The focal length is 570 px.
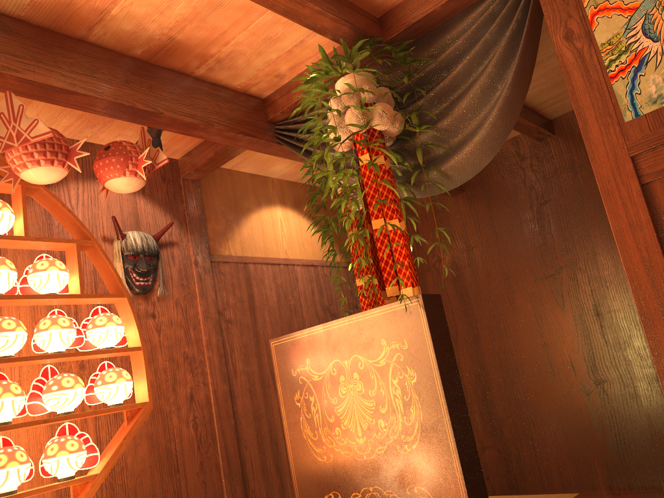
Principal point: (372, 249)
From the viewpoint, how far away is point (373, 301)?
10.4ft

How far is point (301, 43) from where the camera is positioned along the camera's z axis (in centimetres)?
264

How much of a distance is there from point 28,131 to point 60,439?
3.50 ft

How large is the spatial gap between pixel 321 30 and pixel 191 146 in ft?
4.50

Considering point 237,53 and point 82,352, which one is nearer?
point 82,352

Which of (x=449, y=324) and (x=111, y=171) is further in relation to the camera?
(x=449, y=324)

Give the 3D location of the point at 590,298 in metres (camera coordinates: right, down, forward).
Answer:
(1.49, 0.34, 3.91)

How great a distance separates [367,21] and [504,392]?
2.90 m

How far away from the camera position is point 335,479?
2266 millimetres

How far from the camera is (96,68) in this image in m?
2.33

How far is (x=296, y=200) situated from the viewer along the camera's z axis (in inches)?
167

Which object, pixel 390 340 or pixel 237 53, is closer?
pixel 390 340

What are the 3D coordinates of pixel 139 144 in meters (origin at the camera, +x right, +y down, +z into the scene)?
(-0.98, -0.44, 2.42)

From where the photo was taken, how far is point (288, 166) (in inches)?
157

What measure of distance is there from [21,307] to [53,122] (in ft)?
3.05

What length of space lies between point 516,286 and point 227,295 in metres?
2.09

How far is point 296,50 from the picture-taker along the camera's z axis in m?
2.69

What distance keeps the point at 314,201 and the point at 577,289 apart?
193 centimetres

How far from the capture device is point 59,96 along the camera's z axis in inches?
87.7

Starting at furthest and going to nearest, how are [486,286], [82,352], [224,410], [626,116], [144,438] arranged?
[486,286], [224,410], [144,438], [82,352], [626,116]

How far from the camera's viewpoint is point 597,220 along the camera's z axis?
12.8 feet

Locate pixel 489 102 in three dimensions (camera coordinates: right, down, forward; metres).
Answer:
(0.48, -0.59, 2.32)

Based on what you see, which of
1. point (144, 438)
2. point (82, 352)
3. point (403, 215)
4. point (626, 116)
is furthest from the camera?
point (144, 438)
